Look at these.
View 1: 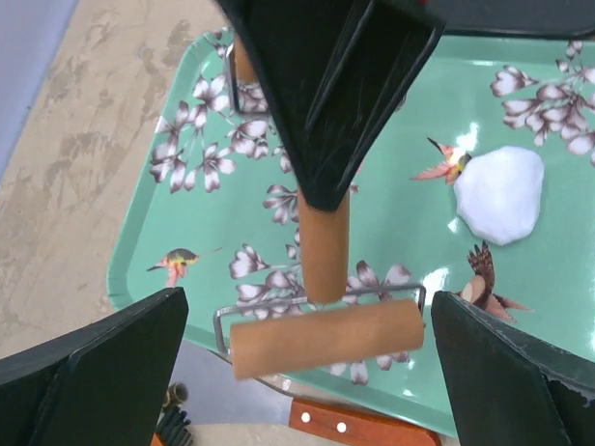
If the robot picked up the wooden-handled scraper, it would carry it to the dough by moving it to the right in the frame.
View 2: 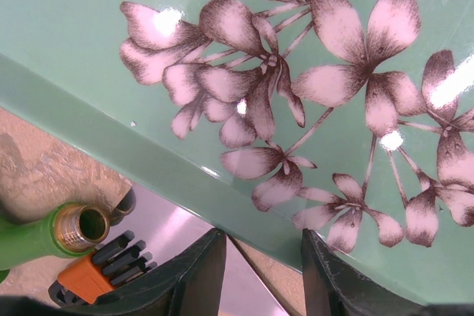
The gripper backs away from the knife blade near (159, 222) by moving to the right.
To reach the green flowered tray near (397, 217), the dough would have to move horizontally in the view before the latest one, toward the left.
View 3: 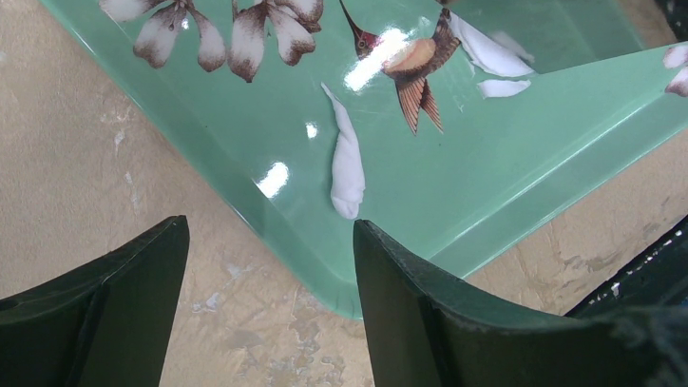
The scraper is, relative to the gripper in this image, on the right.
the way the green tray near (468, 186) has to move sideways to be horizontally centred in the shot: left.
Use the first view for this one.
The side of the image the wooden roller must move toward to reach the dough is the right.
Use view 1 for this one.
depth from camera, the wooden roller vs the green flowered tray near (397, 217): closer
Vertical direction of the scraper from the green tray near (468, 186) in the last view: up
